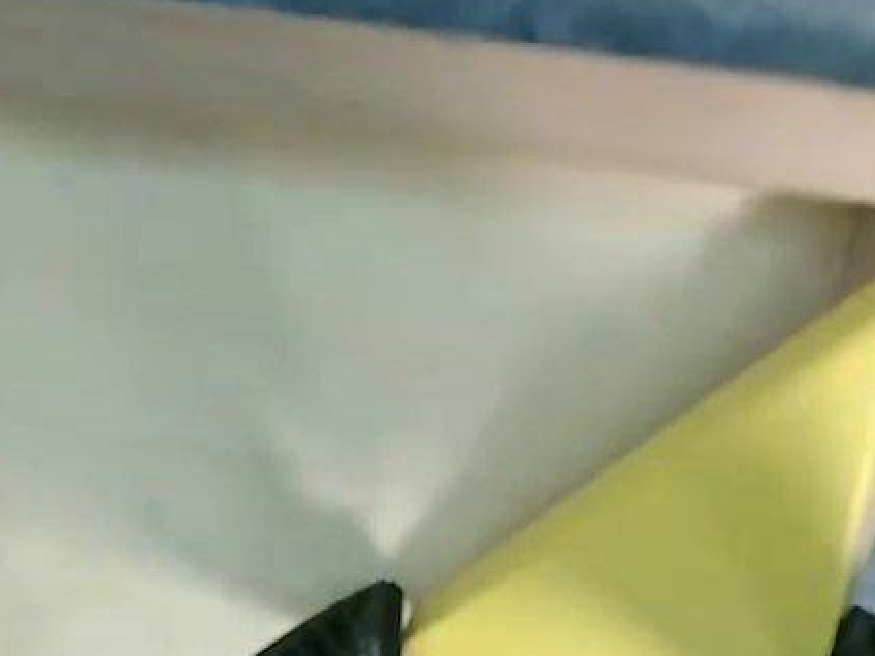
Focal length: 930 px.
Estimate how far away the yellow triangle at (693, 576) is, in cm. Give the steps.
Actual size ≈ 3.7 cm
Opposite edges: (522, 530), (841, 616)
Size in the image = √((841 - 522)² + (616 - 530)²) = 330 px
Depth = focal length · actual size / size in the image = 930 · 3.7 / 330 = 10.4 cm
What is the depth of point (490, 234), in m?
0.096
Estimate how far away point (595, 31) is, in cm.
9.0
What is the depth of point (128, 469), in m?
0.109
